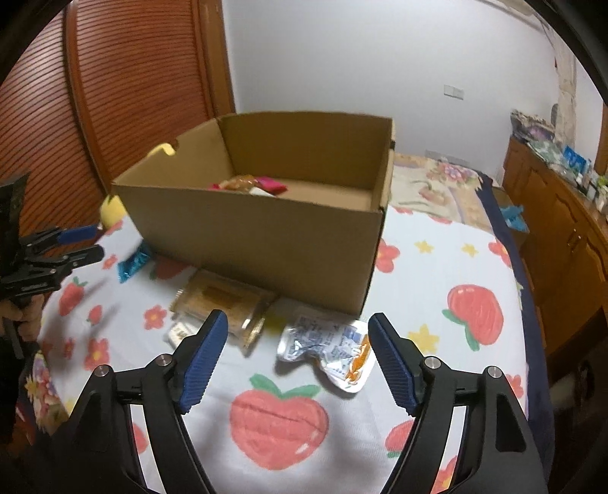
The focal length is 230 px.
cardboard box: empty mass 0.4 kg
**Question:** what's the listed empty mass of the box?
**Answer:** 0.4 kg

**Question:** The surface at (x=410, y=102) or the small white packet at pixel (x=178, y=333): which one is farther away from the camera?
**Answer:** surface at (x=410, y=102)

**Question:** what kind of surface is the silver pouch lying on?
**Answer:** It's on a white cloth printed with strawberries, flowers and stars.

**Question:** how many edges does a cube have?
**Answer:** A cube has 12 edges.

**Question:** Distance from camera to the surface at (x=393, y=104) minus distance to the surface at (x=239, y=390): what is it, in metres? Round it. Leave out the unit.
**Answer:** 1.3

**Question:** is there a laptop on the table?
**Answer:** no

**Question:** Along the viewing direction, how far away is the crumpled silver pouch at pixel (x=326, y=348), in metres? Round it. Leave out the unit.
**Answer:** 0.2

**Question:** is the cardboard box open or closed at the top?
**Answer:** open

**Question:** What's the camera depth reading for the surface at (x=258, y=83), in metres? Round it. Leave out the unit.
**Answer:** 1.7

